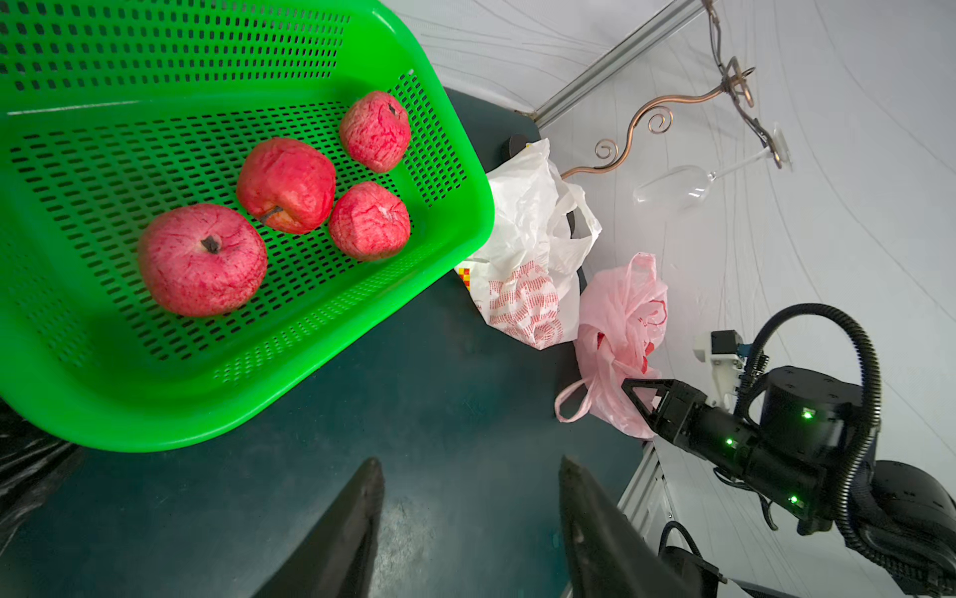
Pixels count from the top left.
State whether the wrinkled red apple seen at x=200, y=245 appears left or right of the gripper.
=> left
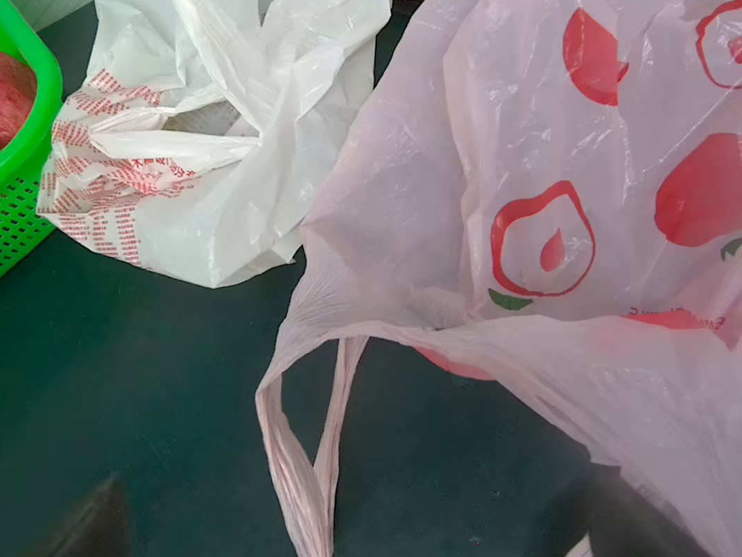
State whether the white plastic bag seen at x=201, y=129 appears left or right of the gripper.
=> left
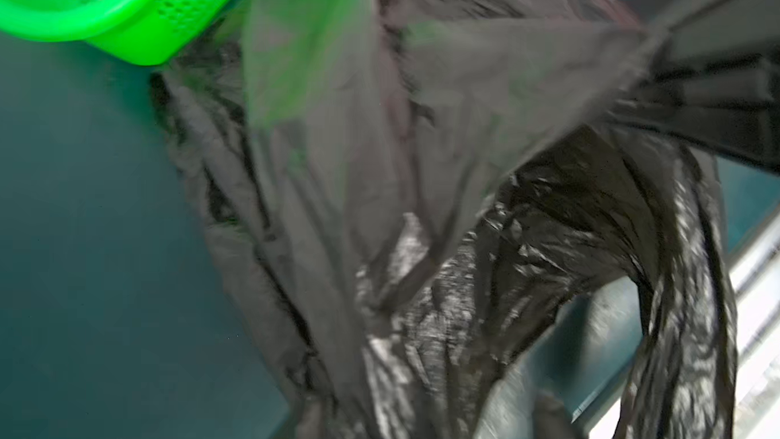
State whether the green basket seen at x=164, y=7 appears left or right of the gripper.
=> left
